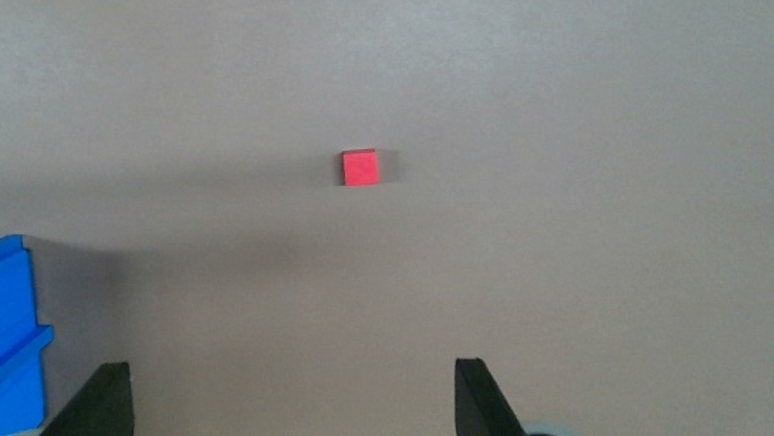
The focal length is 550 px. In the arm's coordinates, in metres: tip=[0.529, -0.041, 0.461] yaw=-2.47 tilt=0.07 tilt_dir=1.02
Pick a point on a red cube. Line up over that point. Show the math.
Red cube: at (360, 164)
Where the gripper would land: (342, 168)
Offset right in the picture: about 0.019 m
Offset up in the picture: about 0.005 m
Picture right, in the arm's axes = (cos(yaw), sin(yaw)) = (cos(-2.47), sin(-2.47)) = (-0.783, -0.622)
Picture up, in the arm's axes = (-sin(yaw), cos(yaw)) = (0.622, -0.783)
Move = offset right * picture right + offset up * picture up = 0.019 * (-0.783, -0.622) + 0.005 * (0.622, -0.783) = (-0.012, -0.016) m
Target = tip + move = (0.529, -0.041) + (-0.012, -0.016) = (0.517, -0.057) m
Distance to move = sqrt((-0.012)^2 + (-0.016)^2) = 0.02000 m
Lined up to begin with (within 0.02 m)? 0.02000 >= 0.02, so no
